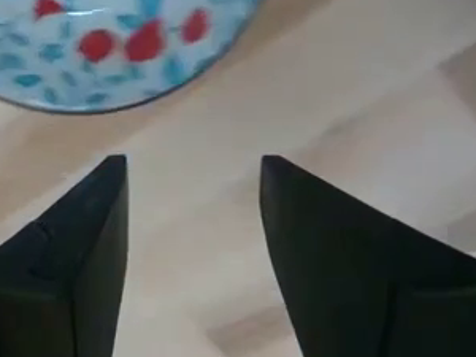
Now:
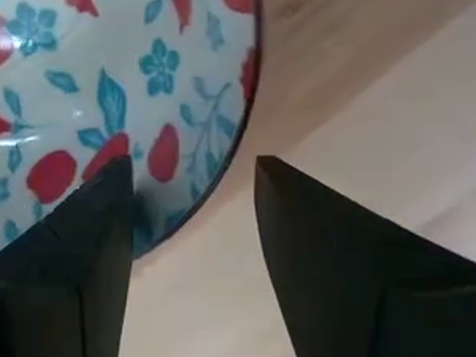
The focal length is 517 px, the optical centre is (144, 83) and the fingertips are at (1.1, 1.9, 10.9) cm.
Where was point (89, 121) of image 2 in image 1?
[128, 9]
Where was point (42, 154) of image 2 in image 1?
[88, 30]
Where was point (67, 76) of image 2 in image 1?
out of view
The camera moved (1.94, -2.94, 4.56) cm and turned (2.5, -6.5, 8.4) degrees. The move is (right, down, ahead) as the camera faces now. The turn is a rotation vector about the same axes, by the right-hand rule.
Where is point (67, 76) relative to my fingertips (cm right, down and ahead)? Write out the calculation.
Match in image 1: out of view, so can't triangulate
Depth ≈ 13.7 cm
Right of the camera = (x - centre x) * depth / focal length = (67 - 144) * 13.7 / 517 = -2.0 cm
Down from the camera = (y - centre y) * depth / focal length = (76 - 83) * 13.7 / 517 = -0.2 cm
From the fingertips = (right, down, depth) - fingertips = (-2.0, -0.2, 13.7) - (1.1, 1.9, 10.9) = (-3.1, -2.1, 2.8) cm
Between the fingers? no
